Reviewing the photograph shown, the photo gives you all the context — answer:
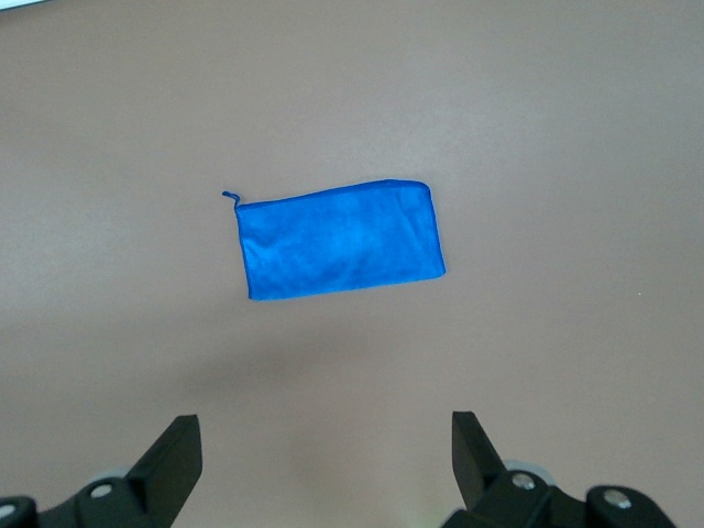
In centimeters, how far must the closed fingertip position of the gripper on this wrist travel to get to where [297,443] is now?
56.4

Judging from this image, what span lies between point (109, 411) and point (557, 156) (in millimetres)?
793

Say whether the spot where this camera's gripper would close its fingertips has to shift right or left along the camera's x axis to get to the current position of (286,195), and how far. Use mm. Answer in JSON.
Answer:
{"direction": "left", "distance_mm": 90}

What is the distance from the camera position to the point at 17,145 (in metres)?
0.625

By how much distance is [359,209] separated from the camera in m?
0.625

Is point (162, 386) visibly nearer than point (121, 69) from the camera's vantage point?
No

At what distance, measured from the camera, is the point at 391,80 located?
603mm

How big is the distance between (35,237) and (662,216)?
0.939 meters

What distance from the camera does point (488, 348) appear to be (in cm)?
64.5

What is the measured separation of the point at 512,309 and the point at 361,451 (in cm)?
32.3

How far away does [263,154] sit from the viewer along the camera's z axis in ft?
2.038

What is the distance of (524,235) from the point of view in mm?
624

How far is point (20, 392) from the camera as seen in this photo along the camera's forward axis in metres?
0.674

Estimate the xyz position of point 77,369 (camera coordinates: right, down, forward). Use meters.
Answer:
(-0.442, 0.165, 0.672)

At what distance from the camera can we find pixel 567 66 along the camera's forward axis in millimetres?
593

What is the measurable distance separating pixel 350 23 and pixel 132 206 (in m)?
0.414

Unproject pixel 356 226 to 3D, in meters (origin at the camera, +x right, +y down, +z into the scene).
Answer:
(0.003, -0.058, 0.629)

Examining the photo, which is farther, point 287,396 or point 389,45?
point 287,396

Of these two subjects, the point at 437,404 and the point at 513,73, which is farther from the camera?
the point at 437,404

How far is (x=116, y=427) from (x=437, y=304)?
0.548 meters

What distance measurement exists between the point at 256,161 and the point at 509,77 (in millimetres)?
380

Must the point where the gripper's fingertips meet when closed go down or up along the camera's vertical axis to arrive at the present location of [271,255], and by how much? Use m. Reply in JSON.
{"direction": "up", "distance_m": 0.075}

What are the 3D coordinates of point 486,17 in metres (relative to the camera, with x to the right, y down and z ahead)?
(0.184, -0.347, 0.588)

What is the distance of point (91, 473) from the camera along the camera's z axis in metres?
0.688

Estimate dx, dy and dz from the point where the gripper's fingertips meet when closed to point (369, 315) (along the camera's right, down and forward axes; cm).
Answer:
(3.2, 1.5, 48.3)
